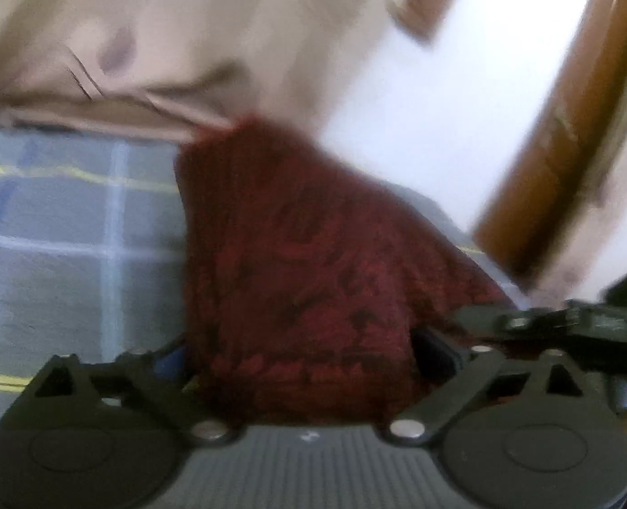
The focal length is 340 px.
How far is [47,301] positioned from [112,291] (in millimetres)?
45

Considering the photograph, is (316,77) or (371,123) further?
(371,123)

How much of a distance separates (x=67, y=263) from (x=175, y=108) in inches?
12.51

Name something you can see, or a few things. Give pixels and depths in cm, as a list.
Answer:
- white wall (470, 84): 62.4 cm

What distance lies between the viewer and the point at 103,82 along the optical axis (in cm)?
33.9

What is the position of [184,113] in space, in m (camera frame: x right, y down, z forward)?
(-0.182, -0.199, 0.423)

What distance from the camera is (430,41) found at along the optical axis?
0.526 m

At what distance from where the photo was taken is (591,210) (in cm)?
95.4

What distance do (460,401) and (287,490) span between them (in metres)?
0.045

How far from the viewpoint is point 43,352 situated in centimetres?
13.2

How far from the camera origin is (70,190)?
0.230m

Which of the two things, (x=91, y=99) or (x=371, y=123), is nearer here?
(x=91, y=99)

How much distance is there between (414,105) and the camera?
612mm

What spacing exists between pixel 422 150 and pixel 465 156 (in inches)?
5.96

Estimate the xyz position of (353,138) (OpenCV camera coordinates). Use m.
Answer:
(0.075, -0.216, 0.607)

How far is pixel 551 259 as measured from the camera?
108.9 cm

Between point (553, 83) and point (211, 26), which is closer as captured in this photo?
point (211, 26)

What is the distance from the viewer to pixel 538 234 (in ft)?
3.755
